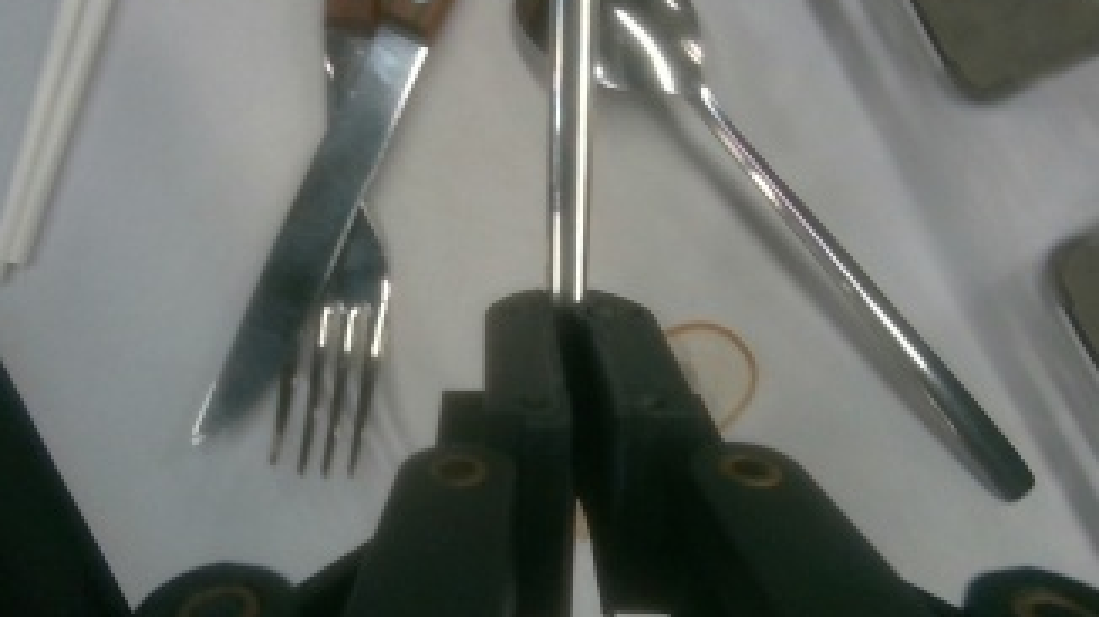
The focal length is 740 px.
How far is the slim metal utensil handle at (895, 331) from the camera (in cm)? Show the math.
Real span ~ 13.0 cm
Edge pixels: (704, 88), (1023, 493)
Span in pixels = sqrt((1023 - 704)**2 + (493 - 88)**2) = 516 px
Depth = focal length * real span / span in pixels = 740 * 13.0 / 516 = 18.6 cm
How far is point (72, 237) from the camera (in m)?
0.176
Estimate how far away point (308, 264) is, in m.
0.171
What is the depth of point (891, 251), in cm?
18.7
